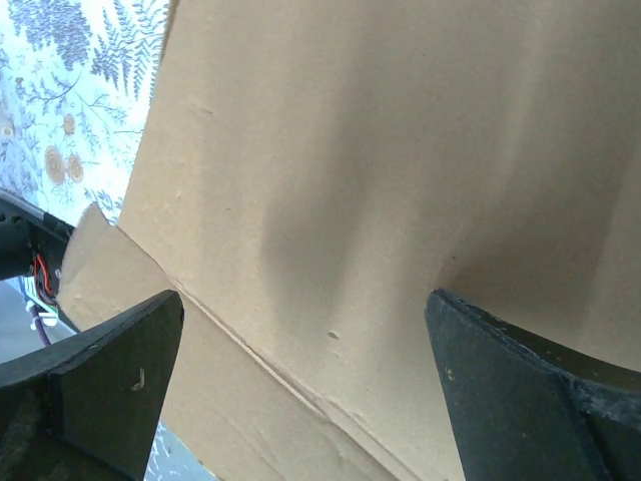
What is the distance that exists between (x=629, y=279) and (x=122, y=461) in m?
0.14

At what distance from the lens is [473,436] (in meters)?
0.11

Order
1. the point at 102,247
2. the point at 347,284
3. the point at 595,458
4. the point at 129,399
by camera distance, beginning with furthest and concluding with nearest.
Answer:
1. the point at 102,247
2. the point at 347,284
3. the point at 129,399
4. the point at 595,458

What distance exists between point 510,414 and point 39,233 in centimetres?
49.4

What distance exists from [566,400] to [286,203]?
5.03 inches

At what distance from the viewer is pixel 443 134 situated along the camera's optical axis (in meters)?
0.14

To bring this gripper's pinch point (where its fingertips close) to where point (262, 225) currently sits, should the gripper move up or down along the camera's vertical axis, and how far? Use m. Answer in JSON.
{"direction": "up", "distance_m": 0.026}

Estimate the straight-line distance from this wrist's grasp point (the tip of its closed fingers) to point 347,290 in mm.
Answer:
27

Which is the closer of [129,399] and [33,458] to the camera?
[33,458]

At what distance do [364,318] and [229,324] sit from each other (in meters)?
0.08

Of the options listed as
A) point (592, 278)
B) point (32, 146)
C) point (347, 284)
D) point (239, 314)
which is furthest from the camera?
point (32, 146)

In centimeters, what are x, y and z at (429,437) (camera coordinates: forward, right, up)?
(16.5, 4.1, -7.5)

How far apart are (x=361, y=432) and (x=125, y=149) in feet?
0.94

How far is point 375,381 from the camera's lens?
0.567 ft

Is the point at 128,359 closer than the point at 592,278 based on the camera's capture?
Yes

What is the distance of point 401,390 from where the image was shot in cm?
16.7

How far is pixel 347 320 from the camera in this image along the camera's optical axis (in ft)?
0.57

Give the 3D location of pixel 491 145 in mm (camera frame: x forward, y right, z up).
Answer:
(133, 52, 29)

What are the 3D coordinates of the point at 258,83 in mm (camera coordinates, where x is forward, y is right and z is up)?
(176, -25, 64)

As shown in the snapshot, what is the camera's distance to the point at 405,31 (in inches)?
5.55

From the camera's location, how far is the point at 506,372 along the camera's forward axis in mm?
92

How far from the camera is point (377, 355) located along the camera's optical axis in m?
0.17

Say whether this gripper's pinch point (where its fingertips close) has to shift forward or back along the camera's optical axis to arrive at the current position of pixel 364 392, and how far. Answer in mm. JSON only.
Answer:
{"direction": "forward", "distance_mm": 28}

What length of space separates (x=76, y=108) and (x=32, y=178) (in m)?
0.13

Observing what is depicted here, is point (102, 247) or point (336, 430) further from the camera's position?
point (102, 247)

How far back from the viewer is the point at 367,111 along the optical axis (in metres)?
0.15

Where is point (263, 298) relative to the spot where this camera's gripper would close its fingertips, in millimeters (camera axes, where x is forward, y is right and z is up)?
(48, -20, -6)
